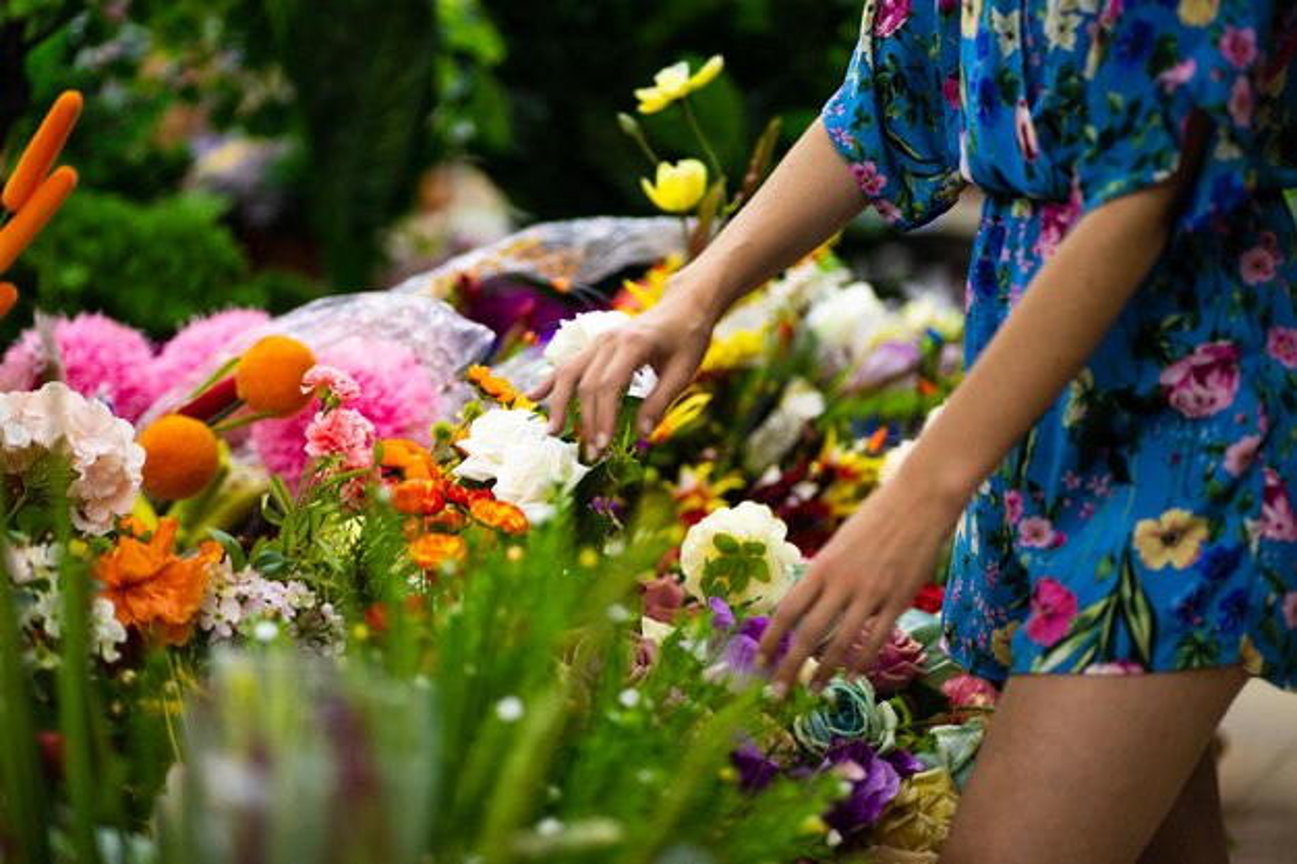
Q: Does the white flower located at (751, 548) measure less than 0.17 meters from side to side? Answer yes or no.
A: yes
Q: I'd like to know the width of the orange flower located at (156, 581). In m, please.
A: 0.08 meters
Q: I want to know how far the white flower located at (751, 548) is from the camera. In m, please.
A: 1.83 meters
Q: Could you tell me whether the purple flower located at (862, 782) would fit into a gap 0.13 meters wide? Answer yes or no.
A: yes
